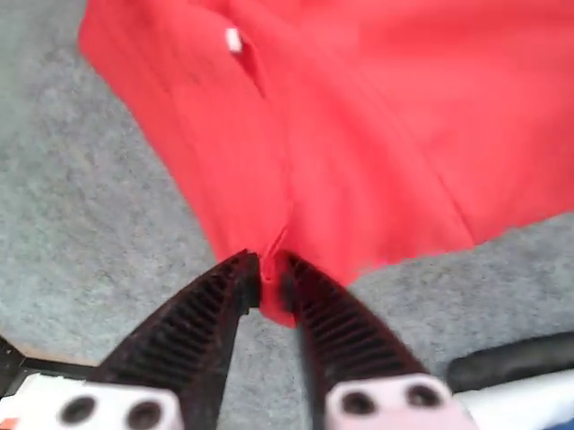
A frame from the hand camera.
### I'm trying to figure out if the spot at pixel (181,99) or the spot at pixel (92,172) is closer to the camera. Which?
the spot at pixel (181,99)

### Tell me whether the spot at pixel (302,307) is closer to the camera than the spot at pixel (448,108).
yes

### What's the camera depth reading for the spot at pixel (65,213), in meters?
0.175 meters

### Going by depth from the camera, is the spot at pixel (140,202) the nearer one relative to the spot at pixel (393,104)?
no

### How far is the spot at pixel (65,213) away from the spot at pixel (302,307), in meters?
0.122 meters

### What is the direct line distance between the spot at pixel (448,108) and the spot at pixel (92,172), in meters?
0.133 meters

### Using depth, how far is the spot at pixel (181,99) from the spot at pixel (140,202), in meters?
0.054 meters

